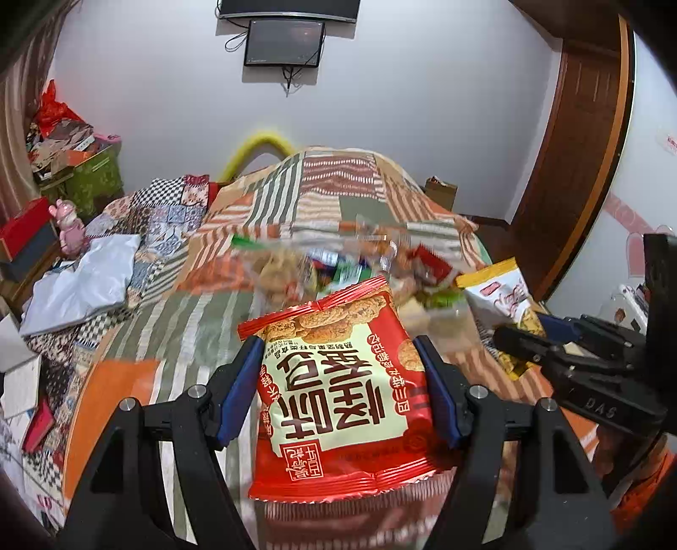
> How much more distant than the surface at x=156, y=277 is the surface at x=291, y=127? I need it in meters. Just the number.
0.88
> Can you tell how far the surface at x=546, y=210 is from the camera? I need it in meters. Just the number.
1.59
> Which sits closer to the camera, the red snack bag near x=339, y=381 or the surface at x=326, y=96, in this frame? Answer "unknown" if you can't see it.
red snack bag near x=339, y=381
